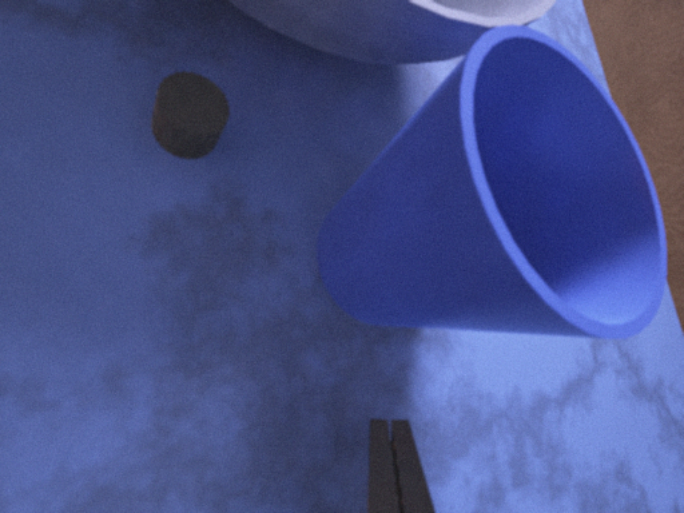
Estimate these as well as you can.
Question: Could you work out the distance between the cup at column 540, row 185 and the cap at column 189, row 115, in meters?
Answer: 0.109

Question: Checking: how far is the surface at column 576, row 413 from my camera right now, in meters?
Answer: 0.194

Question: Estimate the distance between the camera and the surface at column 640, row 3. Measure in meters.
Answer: 0.462

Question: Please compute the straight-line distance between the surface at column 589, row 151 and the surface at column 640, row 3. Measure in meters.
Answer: 0.515

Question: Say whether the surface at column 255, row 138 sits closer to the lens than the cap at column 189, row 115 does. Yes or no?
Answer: No.

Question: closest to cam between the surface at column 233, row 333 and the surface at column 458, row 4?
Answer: surface at column 233, row 333

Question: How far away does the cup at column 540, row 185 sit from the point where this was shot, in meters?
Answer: 0.127

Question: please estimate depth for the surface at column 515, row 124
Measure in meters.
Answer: 0.120

